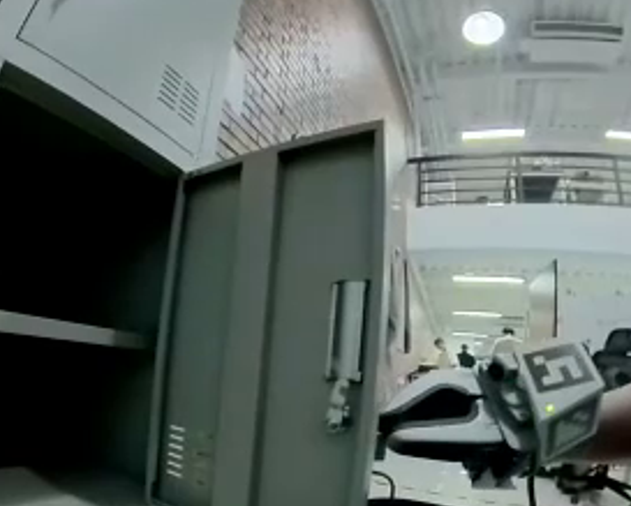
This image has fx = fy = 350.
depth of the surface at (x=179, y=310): 40.2 centimetres.
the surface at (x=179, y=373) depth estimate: 37.0 centimetres.
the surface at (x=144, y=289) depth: 46.0 centimetres.
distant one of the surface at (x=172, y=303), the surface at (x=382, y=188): The surface at (x=172, y=303).
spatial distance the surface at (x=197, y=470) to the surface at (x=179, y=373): 11.7 centimetres.
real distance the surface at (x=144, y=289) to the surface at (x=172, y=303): 8.6 centimetres.
